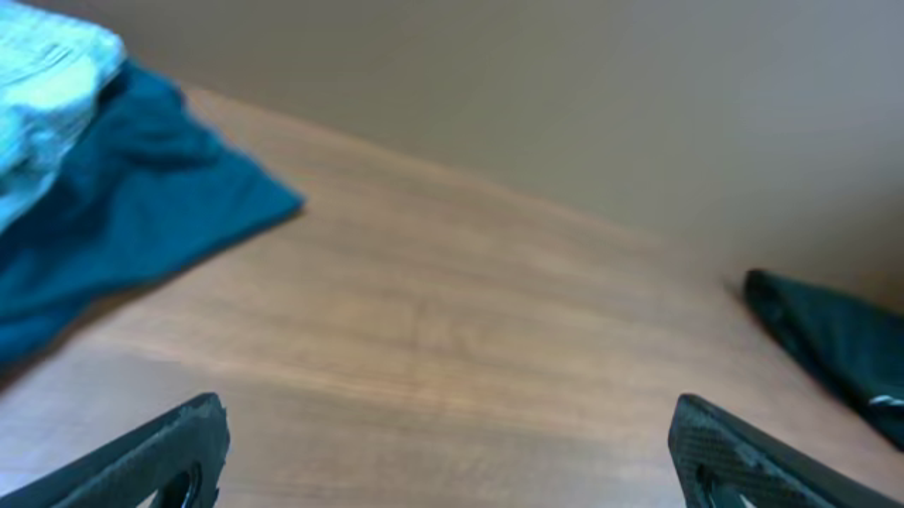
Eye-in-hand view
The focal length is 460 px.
Looking down the gripper's axis, how far ahead of the tips is the blue cloth at (158, 196)?
Answer:
249 mm
To get my fingers lined up with the blue cloth at (158, 196), which way and how far do I move sideways?
Answer:
left by 217 mm
